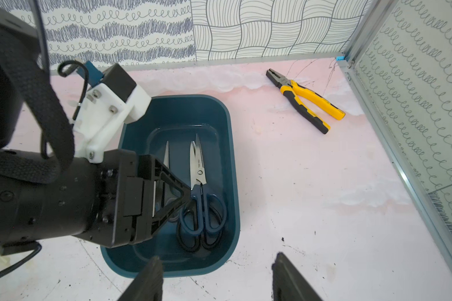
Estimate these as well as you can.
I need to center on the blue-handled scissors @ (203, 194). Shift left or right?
left
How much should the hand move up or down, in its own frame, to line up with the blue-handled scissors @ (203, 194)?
down by 0.091 m
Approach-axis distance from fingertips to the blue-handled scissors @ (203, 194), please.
approximately 0.170 m
